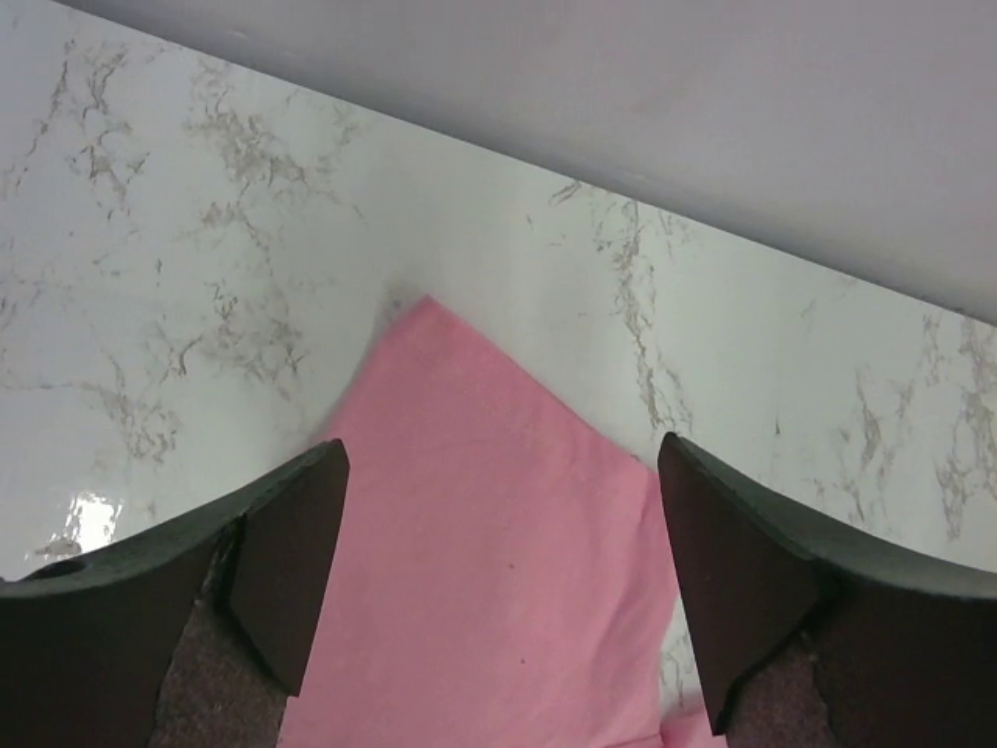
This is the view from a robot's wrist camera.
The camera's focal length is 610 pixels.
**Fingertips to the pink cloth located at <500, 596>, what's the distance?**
12.1 cm

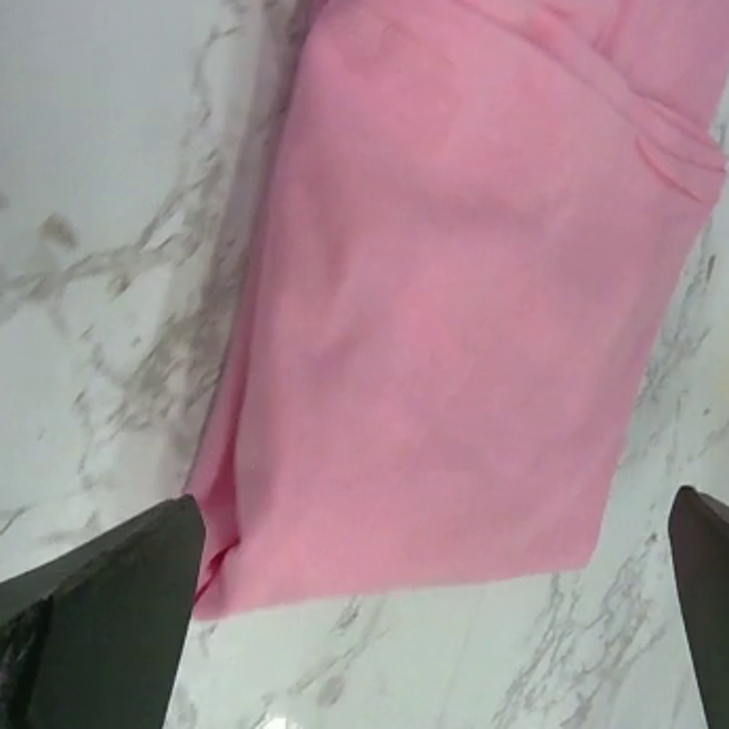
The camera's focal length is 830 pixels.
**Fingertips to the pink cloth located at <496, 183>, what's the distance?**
14.0 cm

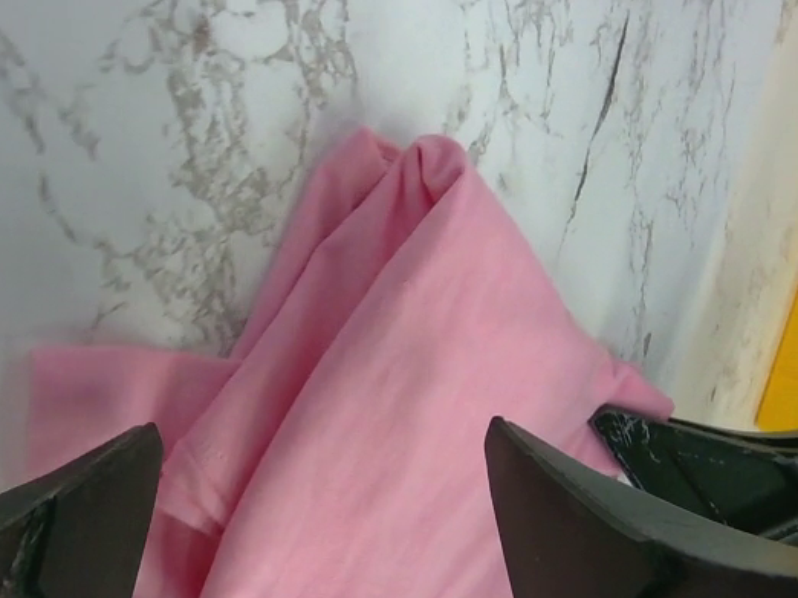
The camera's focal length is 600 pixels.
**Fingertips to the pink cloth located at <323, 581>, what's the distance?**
7.3 cm

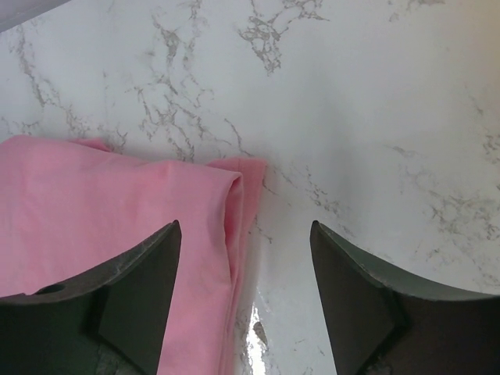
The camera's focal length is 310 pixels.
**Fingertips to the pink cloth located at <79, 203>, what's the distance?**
14.5 cm

